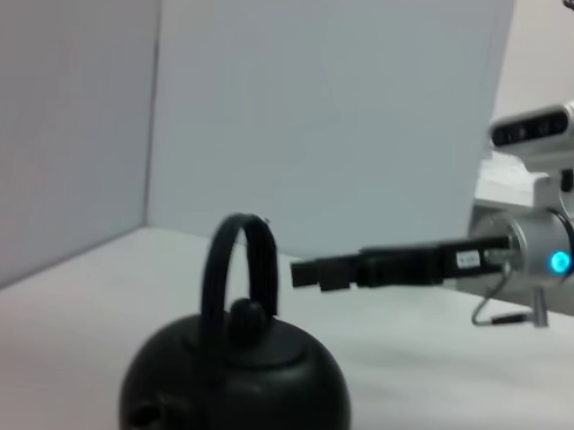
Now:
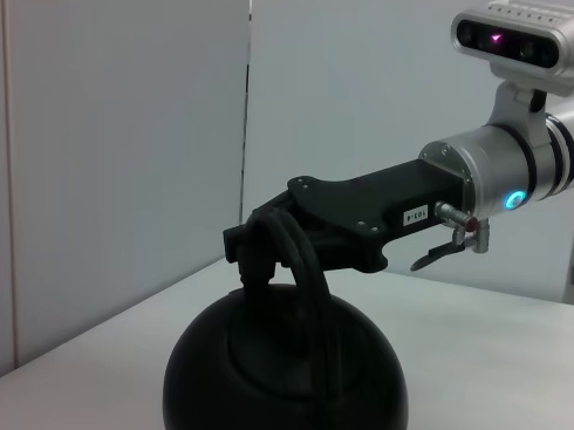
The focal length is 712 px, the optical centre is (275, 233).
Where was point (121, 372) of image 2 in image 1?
[5, 345]
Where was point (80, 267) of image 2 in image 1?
out of view
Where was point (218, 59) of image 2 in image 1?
[127, 28]
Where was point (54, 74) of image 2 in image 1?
out of view
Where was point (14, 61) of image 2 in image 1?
out of view
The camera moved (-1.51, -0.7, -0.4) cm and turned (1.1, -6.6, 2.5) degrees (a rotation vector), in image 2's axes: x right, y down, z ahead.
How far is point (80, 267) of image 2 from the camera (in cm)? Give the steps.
In image 1: out of view, so can't triangulate
Estimated depth ~ 63.7 cm
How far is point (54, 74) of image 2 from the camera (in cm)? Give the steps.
In image 1: out of view, so can't triangulate
Estimated depth ~ 56.6 cm
